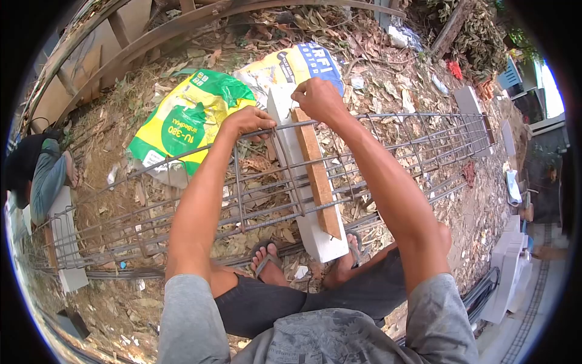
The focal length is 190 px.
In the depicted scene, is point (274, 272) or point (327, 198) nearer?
point (327, 198)

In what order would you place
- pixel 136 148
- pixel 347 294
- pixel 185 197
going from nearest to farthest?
pixel 185 197
pixel 347 294
pixel 136 148

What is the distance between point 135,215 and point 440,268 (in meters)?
0.94

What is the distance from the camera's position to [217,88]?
0.60 metres

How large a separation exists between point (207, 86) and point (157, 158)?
1.140ft

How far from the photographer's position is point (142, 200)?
599mm

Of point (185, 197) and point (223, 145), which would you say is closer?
point (185, 197)

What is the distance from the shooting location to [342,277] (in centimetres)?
60.8

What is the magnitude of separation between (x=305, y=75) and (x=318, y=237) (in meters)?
0.66

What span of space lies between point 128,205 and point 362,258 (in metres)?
1.05

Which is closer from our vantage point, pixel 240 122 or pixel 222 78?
pixel 240 122

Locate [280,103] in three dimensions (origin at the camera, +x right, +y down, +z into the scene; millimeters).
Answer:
(-26, -284, 545)

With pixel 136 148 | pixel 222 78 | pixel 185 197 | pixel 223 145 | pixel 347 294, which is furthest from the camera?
pixel 222 78

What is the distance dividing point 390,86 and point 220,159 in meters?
0.96

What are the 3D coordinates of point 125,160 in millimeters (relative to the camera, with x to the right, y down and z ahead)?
(-718, -139, 567)

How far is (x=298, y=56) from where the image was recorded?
662 mm

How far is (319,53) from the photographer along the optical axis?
67.8cm

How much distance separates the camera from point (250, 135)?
1.456 feet

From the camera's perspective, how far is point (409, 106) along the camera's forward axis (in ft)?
2.66

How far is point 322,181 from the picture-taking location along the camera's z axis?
1.566 feet

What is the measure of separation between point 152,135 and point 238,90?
39.2 centimetres

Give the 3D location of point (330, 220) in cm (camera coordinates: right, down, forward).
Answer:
(10.6, 7.0, 46.5)

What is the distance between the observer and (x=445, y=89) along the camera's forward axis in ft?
2.74
